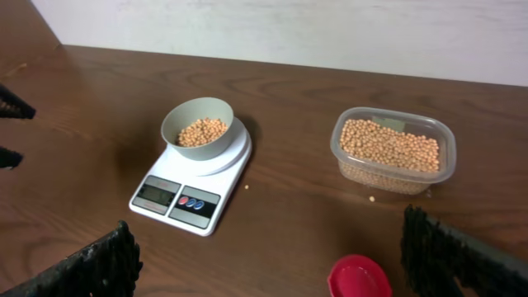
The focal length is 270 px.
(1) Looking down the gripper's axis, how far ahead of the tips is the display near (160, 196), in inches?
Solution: 11.1 inches more.
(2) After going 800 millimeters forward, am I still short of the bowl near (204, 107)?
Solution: no
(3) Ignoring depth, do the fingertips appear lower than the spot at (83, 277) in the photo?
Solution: No.
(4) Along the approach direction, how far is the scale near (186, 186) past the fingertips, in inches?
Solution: Around 11.4 inches forward.
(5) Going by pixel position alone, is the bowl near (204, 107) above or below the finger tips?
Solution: The bowl near (204, 107) appears above the finger tips in the picture.
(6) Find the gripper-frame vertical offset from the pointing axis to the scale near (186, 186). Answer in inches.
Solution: Shift 6.5 inches down.
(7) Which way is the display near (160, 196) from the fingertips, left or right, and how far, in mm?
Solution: 163 millimeters left, approximately.
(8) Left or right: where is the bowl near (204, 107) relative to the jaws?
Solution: That's left.
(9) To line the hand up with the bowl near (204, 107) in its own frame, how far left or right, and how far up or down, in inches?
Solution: Shift 4.1 inches left and 2.5 inches down.
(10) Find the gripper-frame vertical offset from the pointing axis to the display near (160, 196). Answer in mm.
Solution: Shift 178 millimeters down.
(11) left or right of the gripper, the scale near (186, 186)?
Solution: My answer: left.
